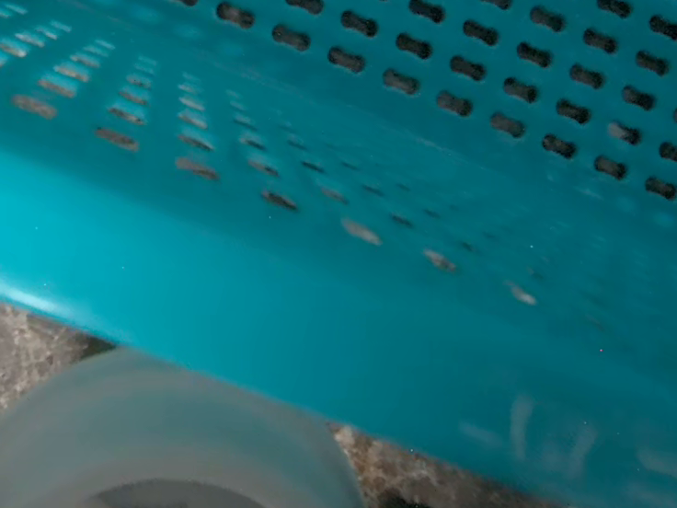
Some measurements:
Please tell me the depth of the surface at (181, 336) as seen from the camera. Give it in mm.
~57 mm
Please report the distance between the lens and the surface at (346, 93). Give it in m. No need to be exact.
~0.16 m
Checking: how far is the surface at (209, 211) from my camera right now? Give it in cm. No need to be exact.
~6 cm
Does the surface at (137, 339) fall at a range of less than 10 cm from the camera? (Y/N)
Y
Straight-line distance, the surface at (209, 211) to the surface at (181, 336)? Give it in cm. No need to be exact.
~1 cm
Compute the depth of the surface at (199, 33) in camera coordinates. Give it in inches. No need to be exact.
~6 in
